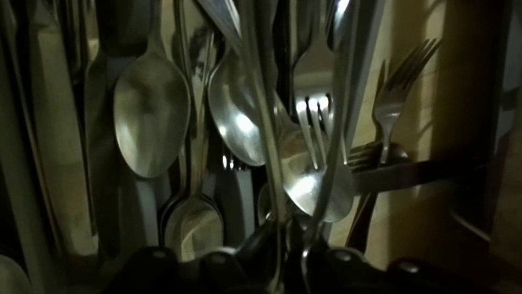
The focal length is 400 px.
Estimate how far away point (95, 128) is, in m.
0.211
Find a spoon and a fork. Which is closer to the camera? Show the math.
Spoon: pixel (150, 95), depth: about 20.6 cm
Fork: pixel (393, 94), depth: about 28.3 cm
Depths: 20.6 < 28.3
Closer to the camera: spoon
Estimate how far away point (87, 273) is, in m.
0.268
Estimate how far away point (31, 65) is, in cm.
18.3
